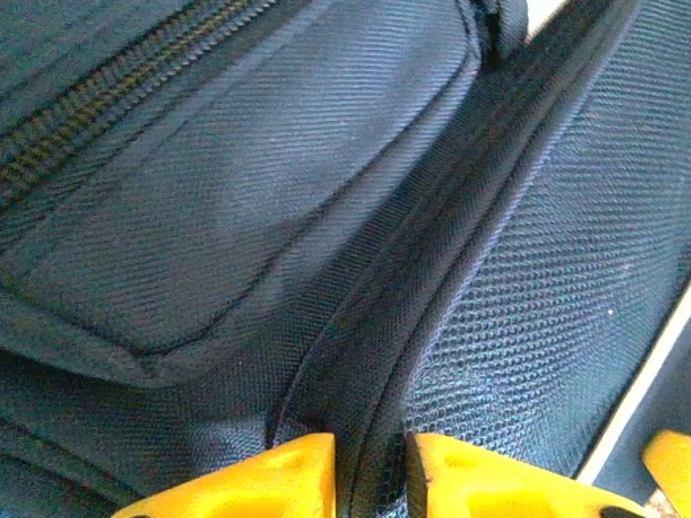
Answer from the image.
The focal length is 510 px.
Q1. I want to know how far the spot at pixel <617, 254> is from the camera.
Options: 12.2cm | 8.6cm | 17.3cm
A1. 12.2cm

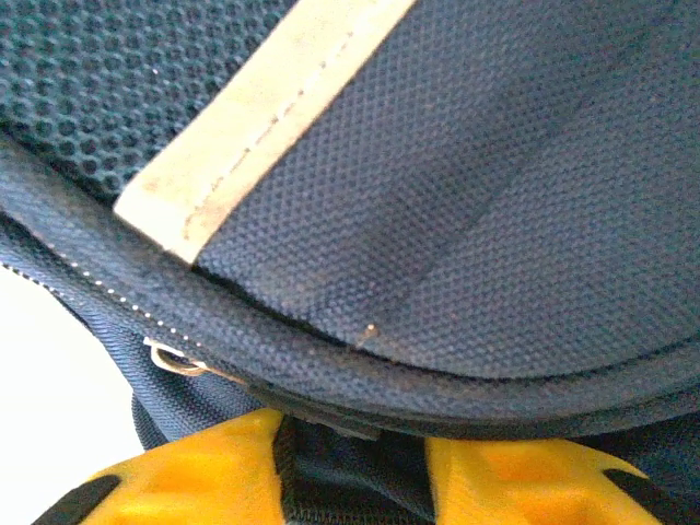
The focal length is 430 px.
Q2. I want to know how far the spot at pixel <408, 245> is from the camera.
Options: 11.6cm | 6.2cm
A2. 6.2cm

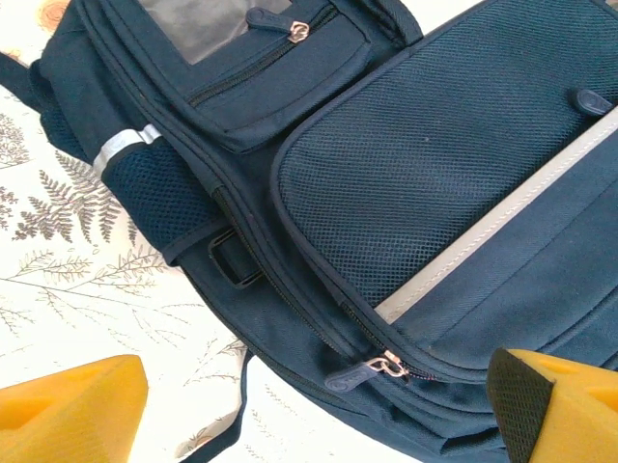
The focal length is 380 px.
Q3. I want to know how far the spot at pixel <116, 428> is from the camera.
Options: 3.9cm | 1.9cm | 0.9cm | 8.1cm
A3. 8.1cm

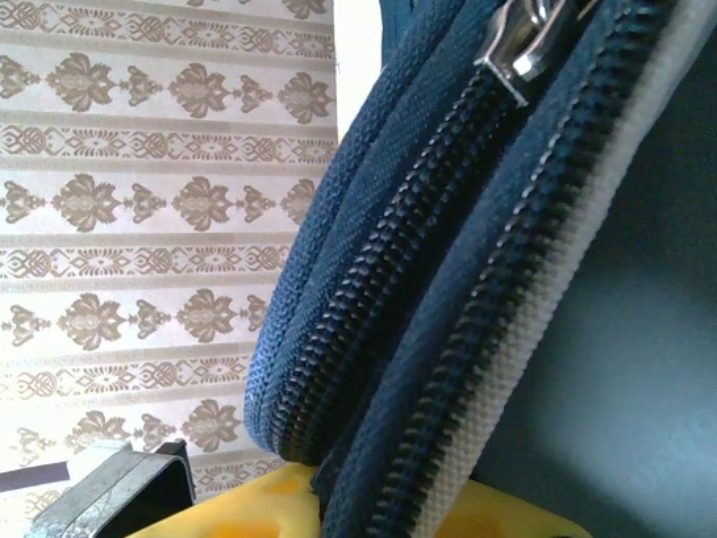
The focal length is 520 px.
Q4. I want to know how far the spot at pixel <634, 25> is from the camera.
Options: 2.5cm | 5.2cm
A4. 5.2cm

